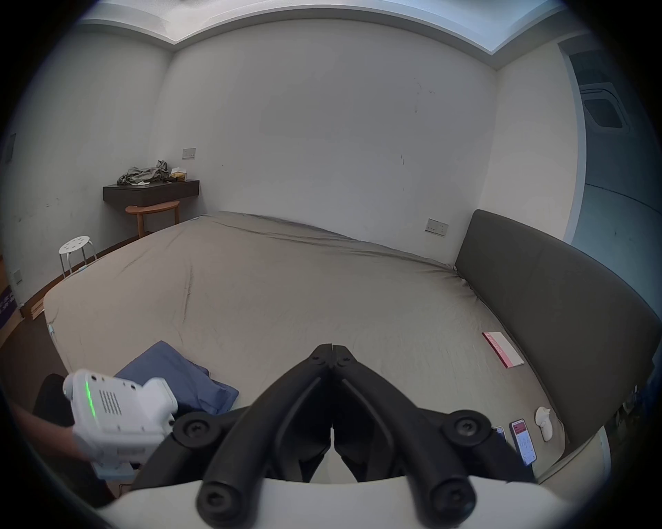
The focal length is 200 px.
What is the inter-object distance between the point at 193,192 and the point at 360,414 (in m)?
1.91

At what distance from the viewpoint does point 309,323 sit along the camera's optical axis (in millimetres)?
556

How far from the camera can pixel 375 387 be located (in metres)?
0.07

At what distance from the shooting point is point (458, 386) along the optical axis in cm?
40.6

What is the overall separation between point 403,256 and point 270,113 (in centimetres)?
142.9

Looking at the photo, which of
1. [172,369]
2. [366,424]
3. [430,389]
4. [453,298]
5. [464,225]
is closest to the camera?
[366,424]

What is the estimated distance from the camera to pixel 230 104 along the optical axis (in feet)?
3.59

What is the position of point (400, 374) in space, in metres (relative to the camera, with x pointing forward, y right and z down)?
(0.436, 0.180, 0.284)

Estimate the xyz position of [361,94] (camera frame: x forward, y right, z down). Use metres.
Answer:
(1.008, 0.214, -1.179)

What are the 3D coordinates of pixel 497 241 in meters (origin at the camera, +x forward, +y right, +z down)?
(0.885, 0.994, -0.142)

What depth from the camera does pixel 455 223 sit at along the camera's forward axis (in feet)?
4.21

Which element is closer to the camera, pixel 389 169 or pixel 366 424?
pixel 366 424

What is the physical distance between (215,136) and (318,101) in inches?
34.80

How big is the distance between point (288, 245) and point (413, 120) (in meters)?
1.20

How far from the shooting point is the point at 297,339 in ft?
1.61

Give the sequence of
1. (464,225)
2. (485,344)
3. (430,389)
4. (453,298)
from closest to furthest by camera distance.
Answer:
(430,389) < (485,344) < (453,298) < (464,225)

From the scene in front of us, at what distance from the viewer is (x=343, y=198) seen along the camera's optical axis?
133.2cm

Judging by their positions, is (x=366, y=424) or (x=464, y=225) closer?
(x=366, y=424)

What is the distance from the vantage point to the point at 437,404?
0.36 m

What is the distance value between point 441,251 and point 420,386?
1240 millimetres

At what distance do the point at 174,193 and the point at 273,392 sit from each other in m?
1.73

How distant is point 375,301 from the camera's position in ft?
2.41

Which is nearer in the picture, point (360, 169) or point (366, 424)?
point (366, 424)
